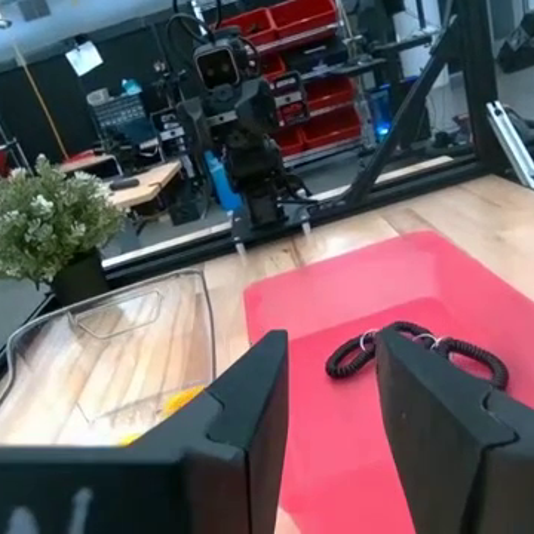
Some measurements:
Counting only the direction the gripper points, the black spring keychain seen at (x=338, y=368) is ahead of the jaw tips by 0.259 metres.
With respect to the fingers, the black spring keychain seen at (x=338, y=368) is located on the right.
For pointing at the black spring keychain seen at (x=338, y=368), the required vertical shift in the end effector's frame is down.
